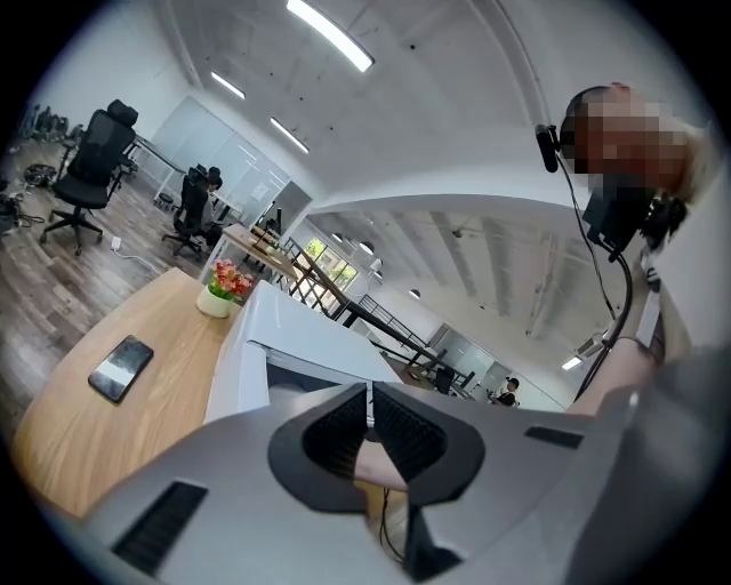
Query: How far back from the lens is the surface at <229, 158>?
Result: Approximately 2.94 metres.
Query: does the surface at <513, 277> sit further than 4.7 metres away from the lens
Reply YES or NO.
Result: NO.
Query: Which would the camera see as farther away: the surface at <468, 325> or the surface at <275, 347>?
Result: The surface at <468, 325>.
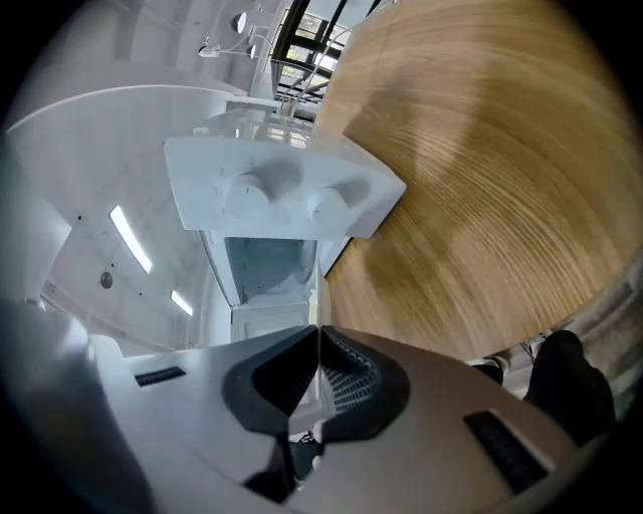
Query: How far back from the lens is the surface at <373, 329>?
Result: Approximately 0.23 metres.
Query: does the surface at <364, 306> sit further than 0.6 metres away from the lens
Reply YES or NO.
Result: NO.
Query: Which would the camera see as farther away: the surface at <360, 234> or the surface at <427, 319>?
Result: The surface at <360, 234>.
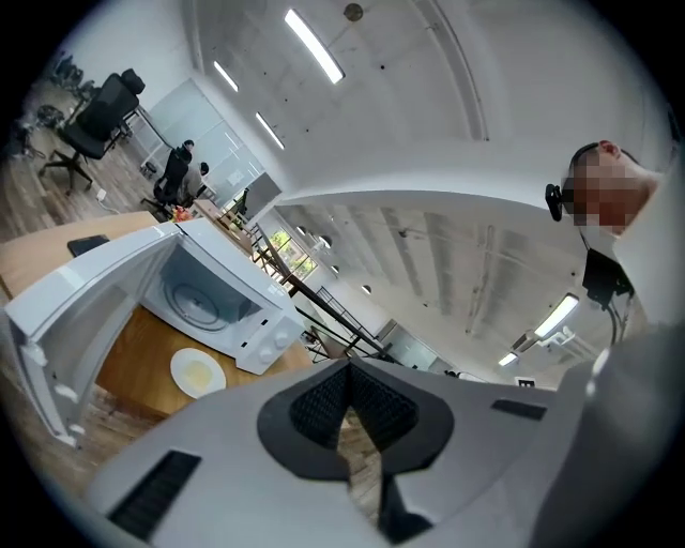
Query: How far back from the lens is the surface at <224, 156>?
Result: Approximately 3.32 metres.
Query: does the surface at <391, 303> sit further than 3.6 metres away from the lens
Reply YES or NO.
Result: YES.
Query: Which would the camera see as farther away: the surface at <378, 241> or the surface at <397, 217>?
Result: The surface at <378, 241>.
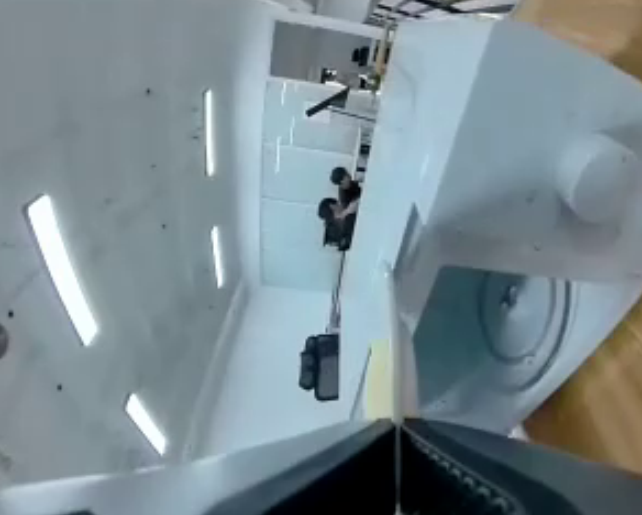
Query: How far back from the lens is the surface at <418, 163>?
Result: Approximately 0.17 metres.
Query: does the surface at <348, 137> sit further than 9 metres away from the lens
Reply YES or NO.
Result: NO.
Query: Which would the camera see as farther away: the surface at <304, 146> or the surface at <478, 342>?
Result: The surface at <304, 146>.
